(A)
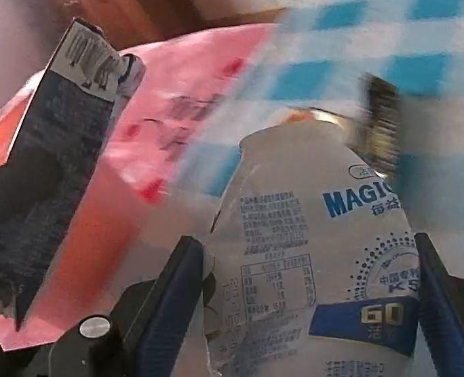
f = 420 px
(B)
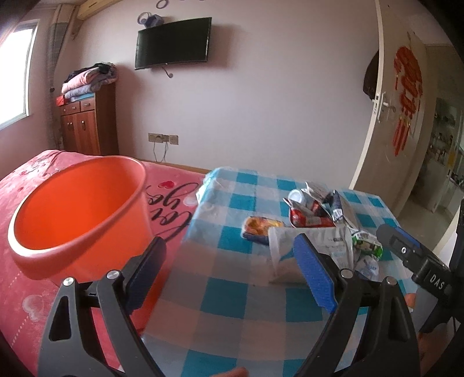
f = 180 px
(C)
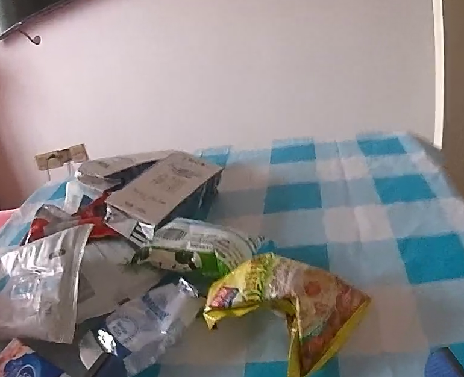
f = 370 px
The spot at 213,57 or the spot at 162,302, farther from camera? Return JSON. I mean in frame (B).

{"value": "spot at 213,57"}

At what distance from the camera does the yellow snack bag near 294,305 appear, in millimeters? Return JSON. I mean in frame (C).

{"value_mm": 199}

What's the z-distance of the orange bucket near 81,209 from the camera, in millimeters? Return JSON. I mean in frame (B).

{"value_mm": 230}

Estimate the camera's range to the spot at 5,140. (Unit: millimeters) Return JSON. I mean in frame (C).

{"value_mm": 1800}

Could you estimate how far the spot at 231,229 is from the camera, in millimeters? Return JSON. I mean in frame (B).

{"value_mm": 321}

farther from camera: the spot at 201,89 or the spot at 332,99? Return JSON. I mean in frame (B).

{"value": "spot at 201,89"}

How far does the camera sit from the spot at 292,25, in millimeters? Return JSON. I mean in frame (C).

{"value_mm": 1312}

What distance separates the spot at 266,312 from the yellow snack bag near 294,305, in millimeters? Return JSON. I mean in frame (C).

{"value_mm": 50}

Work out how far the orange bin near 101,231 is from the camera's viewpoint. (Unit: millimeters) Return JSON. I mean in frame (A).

{"value_mm": 370}

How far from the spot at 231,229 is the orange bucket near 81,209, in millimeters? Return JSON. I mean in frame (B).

{"value_mm": 280}

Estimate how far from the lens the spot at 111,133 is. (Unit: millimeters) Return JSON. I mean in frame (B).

{"value_mm": 1579}

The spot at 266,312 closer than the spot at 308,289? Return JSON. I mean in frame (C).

{"value": false}

